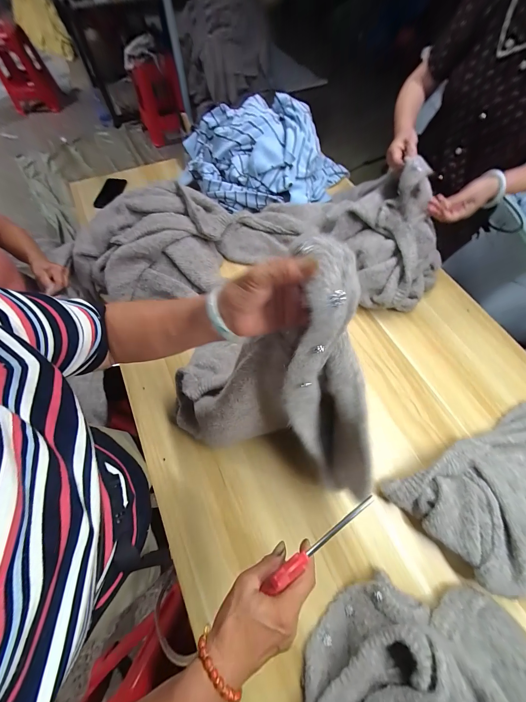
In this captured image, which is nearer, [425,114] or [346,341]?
[346,341]

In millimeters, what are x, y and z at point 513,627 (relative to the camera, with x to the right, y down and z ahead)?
(427, 469, 429)

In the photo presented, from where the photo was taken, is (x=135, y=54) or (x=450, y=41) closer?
(x=450, y=41)

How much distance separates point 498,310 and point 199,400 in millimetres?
1160

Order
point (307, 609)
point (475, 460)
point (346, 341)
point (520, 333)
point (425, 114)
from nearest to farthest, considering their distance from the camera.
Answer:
point (346, 341), point (307, 609), point (475, 460), point (425, 114), point (520, 333)

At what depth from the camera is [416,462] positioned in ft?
1.862

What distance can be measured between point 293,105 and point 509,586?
1264 mm

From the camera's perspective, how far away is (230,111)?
82.2 centimetres

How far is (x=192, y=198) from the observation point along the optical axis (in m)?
0.711

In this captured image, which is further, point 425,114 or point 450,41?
point 425,114

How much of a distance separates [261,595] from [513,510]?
482mm

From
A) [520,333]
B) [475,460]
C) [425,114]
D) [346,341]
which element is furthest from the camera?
[520,333]

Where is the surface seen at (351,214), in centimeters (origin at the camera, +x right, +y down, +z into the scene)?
(24.4, -37.3, 69.2)

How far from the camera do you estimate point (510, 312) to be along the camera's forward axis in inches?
38.20

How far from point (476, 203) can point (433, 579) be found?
0.788 m

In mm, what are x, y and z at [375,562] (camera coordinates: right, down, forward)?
(216, 408, 487)

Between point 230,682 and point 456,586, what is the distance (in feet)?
1.529

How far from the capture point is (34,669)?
17.1 centimetres

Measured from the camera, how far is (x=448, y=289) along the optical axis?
2.452ft

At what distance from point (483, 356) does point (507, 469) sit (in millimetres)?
321

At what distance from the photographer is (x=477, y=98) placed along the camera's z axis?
59.7 centimetres

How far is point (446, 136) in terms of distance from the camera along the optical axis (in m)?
0.669

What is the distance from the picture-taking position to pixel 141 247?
0.631 m
